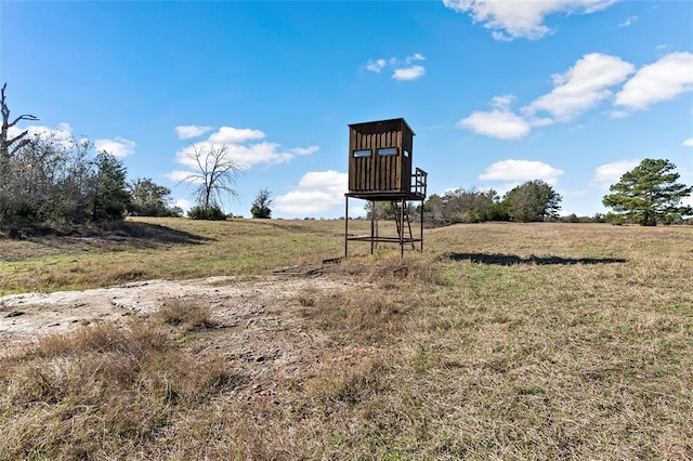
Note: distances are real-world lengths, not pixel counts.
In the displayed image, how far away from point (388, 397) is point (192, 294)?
5.67 meters

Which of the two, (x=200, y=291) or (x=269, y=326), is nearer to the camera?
(x=269, y=326)

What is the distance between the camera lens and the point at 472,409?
2936 mm

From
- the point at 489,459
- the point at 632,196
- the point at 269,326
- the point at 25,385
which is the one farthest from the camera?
the point at 632,196

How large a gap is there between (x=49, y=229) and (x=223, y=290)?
53.4ft

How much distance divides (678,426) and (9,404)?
5.34m

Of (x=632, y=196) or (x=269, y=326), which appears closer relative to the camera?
(x=269, y=326)

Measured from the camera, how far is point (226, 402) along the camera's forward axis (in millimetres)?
3133

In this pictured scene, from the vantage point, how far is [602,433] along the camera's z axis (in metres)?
2.58

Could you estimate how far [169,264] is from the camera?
41.7ft

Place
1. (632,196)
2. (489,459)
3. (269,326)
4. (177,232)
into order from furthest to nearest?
1. (632,196)
2. (177,232)
3. (269,326)
4. (489,459)

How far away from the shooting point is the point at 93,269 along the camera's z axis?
10.6 m

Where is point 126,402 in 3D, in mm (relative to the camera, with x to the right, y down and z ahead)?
(-1901, 1481, 3027)

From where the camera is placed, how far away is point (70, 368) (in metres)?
3.51

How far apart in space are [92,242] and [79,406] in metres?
17.7

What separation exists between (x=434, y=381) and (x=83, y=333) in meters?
4.26

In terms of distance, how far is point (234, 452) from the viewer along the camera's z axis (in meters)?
2.41

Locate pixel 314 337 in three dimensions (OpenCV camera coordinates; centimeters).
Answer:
(-43, 145, 476)

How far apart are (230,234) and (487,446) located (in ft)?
87.5

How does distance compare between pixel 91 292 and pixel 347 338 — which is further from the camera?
pixel 91 292

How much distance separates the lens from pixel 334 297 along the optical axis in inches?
273

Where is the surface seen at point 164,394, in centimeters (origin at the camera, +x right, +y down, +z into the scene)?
(-165, 149, 318)

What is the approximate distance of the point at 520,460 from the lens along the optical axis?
232 centimetres
